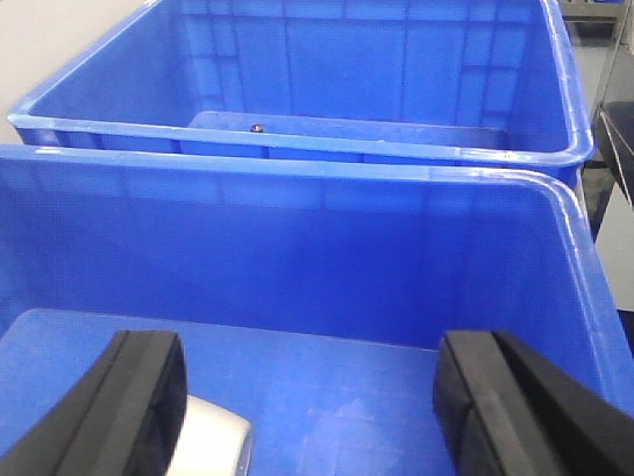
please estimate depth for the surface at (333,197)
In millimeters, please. ~366 millimeters
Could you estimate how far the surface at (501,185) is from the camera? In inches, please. ~13.5 inches
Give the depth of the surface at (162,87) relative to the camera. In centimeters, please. ~64.4 centimeters
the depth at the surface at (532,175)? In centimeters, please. ~34.8 centimeters
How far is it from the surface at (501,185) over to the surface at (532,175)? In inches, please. ~0.8 inches
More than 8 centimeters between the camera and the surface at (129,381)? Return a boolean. True
